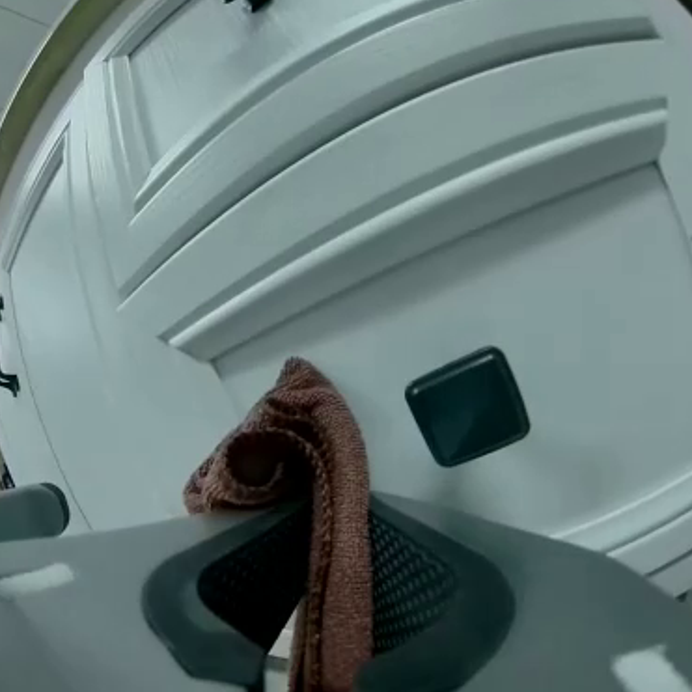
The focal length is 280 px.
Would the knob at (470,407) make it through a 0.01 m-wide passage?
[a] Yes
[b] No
[b] No
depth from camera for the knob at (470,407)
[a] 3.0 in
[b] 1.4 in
[a] 3.0 in
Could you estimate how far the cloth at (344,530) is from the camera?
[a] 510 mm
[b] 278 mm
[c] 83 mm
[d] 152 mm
[c] 83 mm
